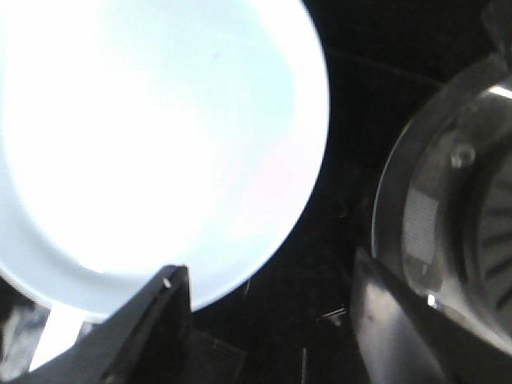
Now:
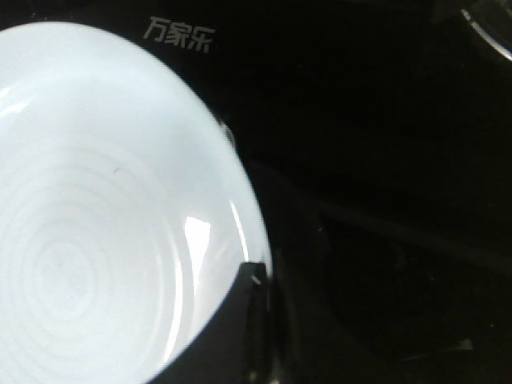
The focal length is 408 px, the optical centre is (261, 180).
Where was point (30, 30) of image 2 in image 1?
out of view
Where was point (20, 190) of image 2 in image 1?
out of view
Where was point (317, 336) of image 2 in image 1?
on the gripper
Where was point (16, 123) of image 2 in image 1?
out of view
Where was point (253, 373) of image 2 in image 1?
on the gripper
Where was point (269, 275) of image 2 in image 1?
on the gripper
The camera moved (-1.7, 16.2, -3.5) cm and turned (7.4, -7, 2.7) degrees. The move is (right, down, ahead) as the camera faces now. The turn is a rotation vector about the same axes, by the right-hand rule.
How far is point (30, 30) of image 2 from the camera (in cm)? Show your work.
Match in image 1: out of view, so can't triangulate
Estimated depth ≈ 14.1 cm
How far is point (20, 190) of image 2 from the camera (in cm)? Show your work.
Match in image 1: out of view, so can't triangulate
Estimated depth ≈ 15.5 cm
